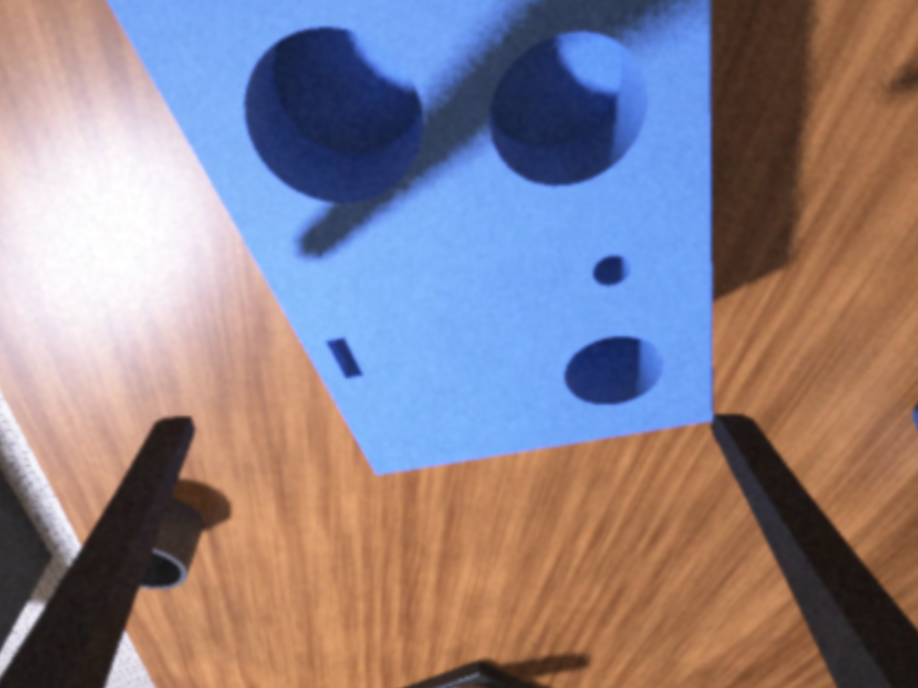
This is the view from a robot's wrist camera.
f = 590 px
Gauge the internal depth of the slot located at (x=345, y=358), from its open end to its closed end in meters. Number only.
0.004

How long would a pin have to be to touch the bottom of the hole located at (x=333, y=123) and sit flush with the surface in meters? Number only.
0.025

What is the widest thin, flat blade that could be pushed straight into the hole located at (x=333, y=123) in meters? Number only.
0.034

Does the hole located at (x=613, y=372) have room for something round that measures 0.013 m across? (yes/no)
yes

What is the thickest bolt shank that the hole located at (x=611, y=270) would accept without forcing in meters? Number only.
0.008

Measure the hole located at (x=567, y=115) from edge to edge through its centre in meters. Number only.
0.029

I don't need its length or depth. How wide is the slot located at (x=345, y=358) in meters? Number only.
0.005

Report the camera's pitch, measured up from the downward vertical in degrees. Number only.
42

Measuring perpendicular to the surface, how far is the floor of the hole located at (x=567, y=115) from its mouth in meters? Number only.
0.020

